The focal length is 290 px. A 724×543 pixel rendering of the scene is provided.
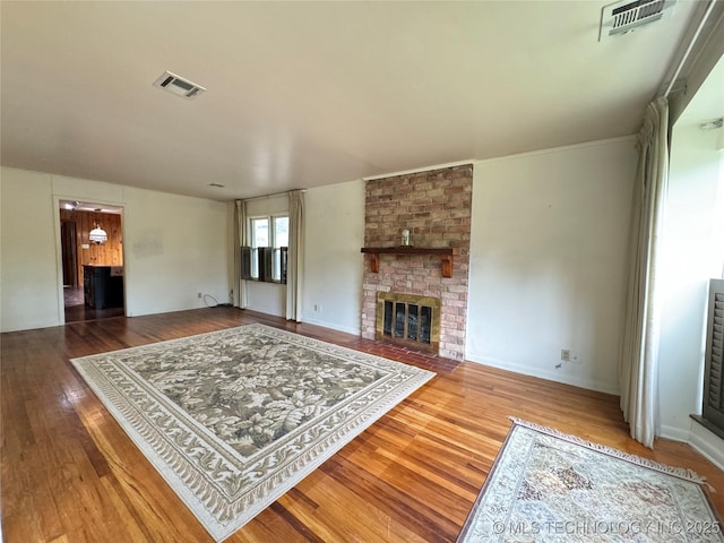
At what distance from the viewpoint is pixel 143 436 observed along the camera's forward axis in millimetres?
2051

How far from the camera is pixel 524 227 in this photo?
335cm

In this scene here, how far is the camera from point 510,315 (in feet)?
11.3

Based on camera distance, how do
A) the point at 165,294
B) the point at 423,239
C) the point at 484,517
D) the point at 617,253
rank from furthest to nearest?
the point at 165,294 → the point at 423,239 → the point at 617,253 → the point at 484,517

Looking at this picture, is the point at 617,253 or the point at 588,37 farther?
the point at 617,253

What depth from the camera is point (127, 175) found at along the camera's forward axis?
4656mm

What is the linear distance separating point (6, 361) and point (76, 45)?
12.3ft

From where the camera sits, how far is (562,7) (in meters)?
1.37

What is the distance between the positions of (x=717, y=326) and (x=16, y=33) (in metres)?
4.63

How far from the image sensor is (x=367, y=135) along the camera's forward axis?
9.38 ft

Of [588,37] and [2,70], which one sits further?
[2,70]

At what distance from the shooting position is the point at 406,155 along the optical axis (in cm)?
347

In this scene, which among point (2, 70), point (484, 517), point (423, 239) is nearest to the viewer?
point (484, 517)

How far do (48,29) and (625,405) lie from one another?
459cm

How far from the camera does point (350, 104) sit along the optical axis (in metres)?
2.27

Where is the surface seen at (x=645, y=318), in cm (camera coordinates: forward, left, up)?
(209, -202, -34)

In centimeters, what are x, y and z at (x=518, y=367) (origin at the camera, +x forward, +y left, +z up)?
(341, -183, -112)

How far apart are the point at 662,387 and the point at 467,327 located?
1803 millimetres

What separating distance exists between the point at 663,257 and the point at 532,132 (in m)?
1.49

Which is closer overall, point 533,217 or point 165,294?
point 533,217

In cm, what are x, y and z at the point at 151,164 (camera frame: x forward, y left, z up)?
(400, 289, 146)

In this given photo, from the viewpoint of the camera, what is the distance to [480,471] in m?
1.80

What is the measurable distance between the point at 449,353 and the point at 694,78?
3166mm
